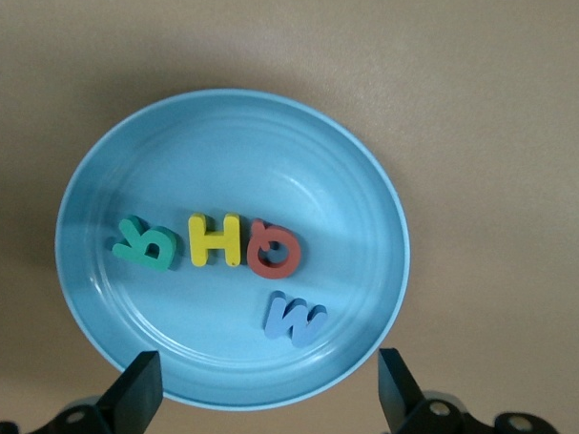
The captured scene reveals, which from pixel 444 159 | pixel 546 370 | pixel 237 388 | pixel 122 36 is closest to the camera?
pixel 122 36

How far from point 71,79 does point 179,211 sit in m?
0.091

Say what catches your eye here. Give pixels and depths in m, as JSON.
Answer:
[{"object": "blue plate", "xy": [227, 152], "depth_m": 0.209}]

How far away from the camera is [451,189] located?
0.734ft

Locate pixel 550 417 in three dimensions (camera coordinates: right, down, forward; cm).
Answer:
(20.2, 15.4, 27.8)

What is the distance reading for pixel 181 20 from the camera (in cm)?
19.3

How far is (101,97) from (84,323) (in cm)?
13.0

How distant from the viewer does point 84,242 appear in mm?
210

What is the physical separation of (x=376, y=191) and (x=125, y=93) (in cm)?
14.8

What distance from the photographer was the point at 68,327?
9.63 inches

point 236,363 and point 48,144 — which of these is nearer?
point 48,144

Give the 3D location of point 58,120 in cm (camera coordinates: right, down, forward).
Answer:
(-12.8, -5.4, 20.6)

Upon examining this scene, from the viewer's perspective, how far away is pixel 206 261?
0.731ft

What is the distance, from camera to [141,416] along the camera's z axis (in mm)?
129

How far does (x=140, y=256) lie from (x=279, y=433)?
17.2cm

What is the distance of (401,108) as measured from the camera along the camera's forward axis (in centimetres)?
20.9

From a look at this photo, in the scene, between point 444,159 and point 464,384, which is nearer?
point 444,159

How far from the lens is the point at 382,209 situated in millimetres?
209
